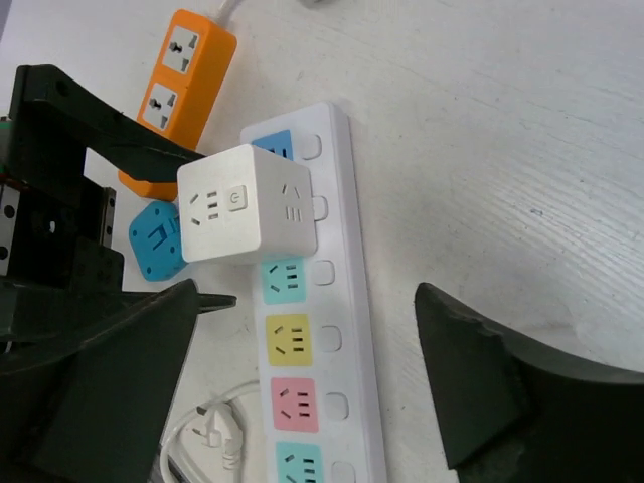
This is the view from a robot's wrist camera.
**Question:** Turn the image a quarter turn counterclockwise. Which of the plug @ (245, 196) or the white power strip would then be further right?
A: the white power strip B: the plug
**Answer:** A

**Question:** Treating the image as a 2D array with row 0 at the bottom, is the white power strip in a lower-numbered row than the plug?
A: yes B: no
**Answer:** A

